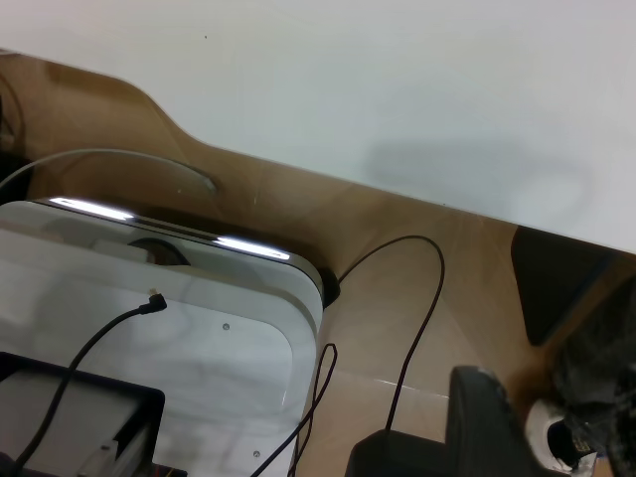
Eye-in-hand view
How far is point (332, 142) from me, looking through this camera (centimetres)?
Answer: 37.1 centimetres
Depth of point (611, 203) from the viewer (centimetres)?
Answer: 37.1 centimetres
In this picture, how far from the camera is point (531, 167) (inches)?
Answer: 14.5 inches
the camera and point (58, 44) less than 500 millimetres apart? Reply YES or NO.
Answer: YES
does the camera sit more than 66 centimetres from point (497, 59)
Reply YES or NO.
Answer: NO
